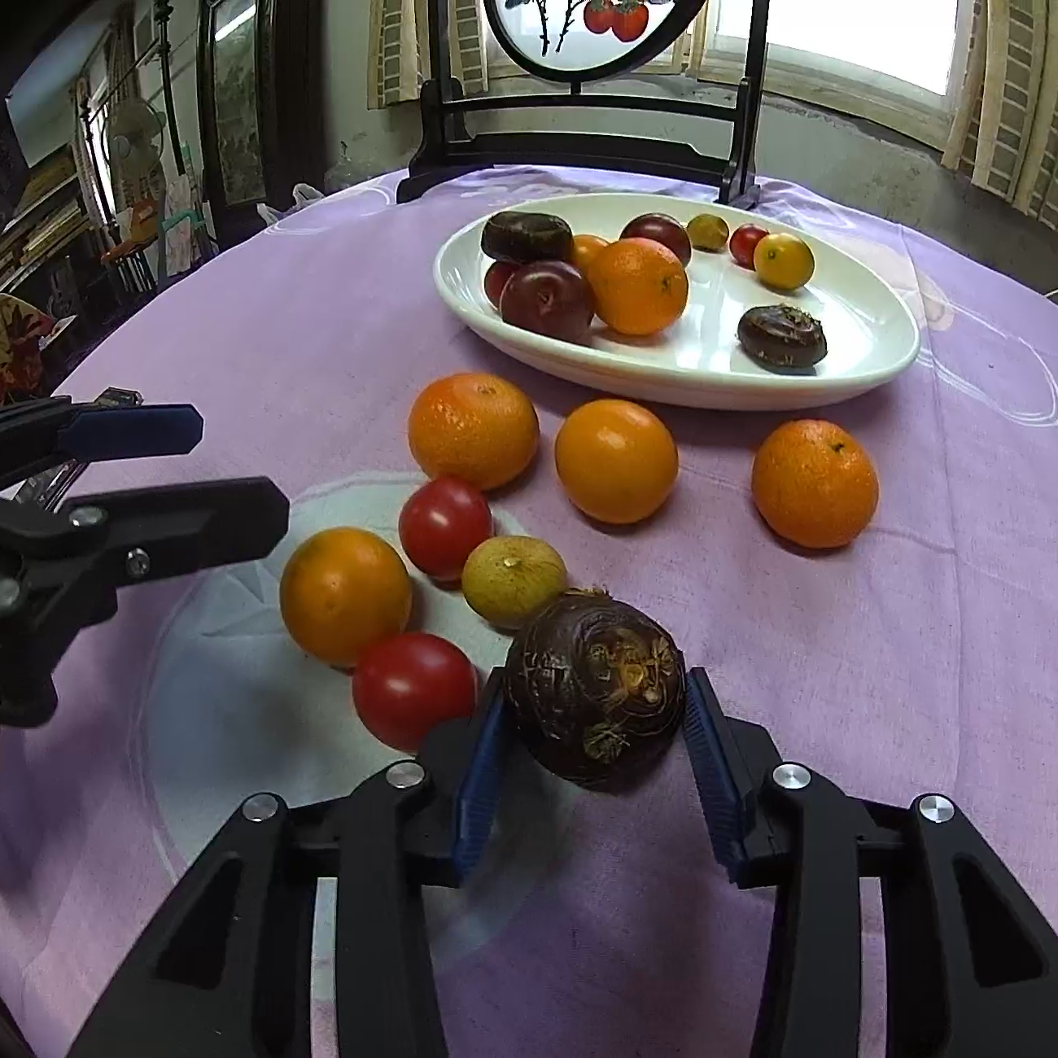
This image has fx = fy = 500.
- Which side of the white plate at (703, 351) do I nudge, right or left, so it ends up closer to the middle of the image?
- right
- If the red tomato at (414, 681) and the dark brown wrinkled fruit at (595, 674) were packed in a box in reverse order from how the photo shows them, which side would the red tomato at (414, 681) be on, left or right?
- right
